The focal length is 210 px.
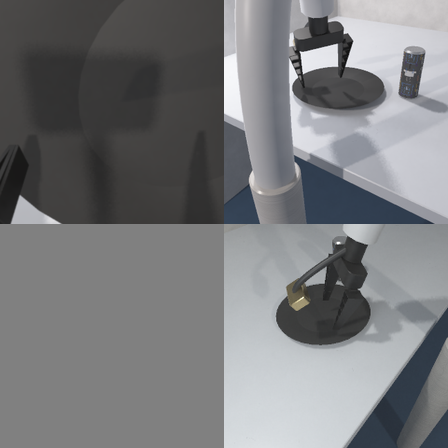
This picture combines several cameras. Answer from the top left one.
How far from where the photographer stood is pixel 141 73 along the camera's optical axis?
12.3 centimetres

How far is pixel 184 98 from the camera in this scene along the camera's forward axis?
0.135 metres

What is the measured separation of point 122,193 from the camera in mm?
164

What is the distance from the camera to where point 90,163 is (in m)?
0.148

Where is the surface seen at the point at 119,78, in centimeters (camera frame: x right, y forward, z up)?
(0.4, 12.3, 1.9)

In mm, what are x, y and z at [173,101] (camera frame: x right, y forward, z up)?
(39, 135, 7)

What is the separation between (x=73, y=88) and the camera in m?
0.122

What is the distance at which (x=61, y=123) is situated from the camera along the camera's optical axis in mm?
129

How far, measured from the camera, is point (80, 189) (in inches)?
6.00

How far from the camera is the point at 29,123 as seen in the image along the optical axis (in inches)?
4.79

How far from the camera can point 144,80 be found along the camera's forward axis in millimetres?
126

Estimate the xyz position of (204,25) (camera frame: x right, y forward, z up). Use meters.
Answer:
(0.049, 0.115, 0.046)

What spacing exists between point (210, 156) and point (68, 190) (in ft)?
0.355
